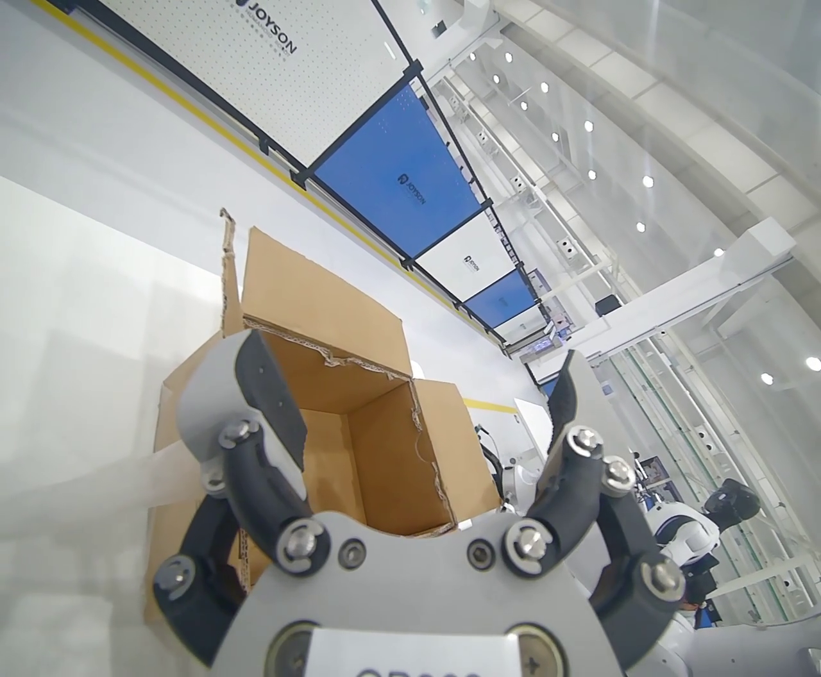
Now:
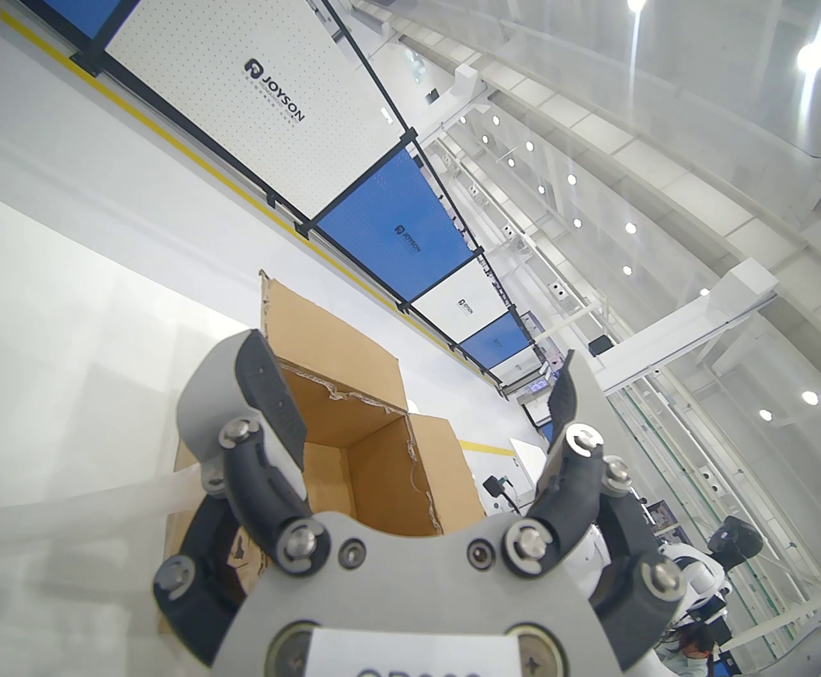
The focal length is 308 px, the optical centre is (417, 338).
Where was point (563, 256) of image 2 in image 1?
[574, 211]
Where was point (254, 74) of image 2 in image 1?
[239, 2]
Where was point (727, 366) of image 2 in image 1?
[733, 329]
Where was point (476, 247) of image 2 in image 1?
[484, 199]
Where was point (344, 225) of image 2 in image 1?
[343, 174]
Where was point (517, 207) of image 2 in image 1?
[529, 156]
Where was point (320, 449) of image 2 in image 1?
[318, 416]
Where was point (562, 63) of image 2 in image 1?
out of view
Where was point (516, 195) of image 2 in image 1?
[528, 142]
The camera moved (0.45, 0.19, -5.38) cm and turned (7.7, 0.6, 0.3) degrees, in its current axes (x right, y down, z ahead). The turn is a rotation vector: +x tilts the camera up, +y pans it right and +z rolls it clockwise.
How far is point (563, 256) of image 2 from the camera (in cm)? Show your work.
Same point in image 1: (574, 211)
Lens distortion: small
Without the rotation = (574, 211) rotated by (-7.7, -0.6, -0.3) degrees = (563, 257)
Disparity in y = 257 - 256 = 1 px, too small to triangulate
Depth ~ 644.7 cm
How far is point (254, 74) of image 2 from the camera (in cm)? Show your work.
Same point in image 1: (239, 2)
Lens distortion: too large to triangulate
Depth ~ 158.0 cm
